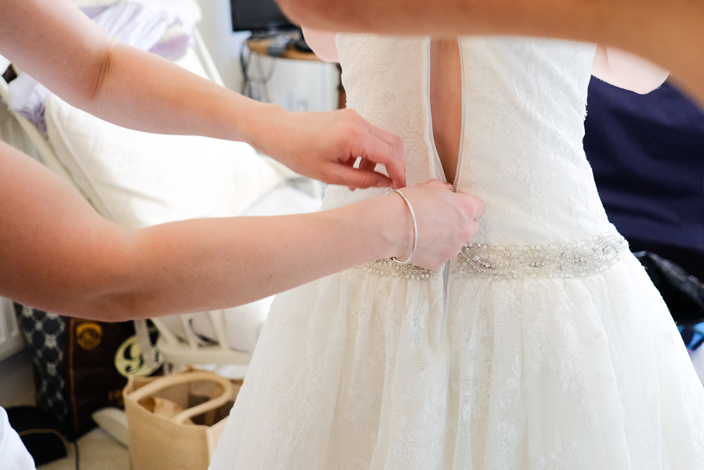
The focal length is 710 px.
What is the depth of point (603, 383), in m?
0.677
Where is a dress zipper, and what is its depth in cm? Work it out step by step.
Pixel: (460, 159)
Edge pixels: (445, 309), (457, 36)
Apparent size = √((457 − 445)² + (309 − 36)²) = 273 px
True size ≈ 28.1 cm
Distance = focal length × true size / apparent size = 710 × 28.1 / 273 = 73.1 cm
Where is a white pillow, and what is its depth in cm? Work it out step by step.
Pixel: (155, 169)
Edge pixels: (51, 144), (267, 192)
Apparent size = √((267 − 51)² + (192 − 144)²) = 221 px
True size ≈ 45.3 cm
Distance = focal length × true size / apparent size = 710 × 45.3 / 221 = 145.5 cm
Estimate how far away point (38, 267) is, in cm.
52.1
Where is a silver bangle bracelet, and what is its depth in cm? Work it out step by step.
Pixel: (414, 227)
Edge pixels: (400, 190), (410, 261)
Apparent size = √((410 − 400)² + (261 − 190)²) = 72 px
True size ≈ 6.4 cm
Distance = focal length × true size / apparent size = 710 × 6.4 / 72 = 63.1 cm
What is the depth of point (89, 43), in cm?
76.0
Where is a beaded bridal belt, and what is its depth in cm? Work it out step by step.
Pixel: (519, 261)
Edge pixels: (359, 268), (627, 249)
Apparent size = √((627 − 359)² + (268 − 249)²) = 269 px
True size ≈ 27.0 cm
Distance = focal length × true size / apparent size = 710 × 27.0 / 269 = 71.3 cm
